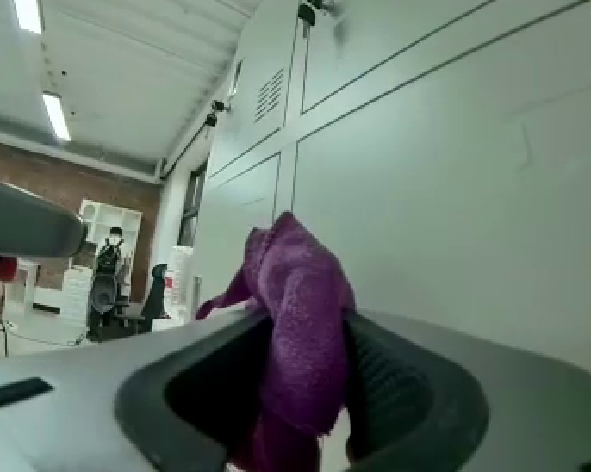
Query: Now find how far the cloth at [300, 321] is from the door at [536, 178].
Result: 11.1 cm
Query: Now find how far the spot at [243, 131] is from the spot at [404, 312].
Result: 33.0 cm
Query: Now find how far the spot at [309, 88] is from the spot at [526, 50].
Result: 19.5 cm
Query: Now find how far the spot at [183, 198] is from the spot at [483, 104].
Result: 399.6 cm
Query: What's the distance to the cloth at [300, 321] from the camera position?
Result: 9.5 cm
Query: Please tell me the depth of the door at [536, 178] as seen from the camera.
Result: 8.1 cm
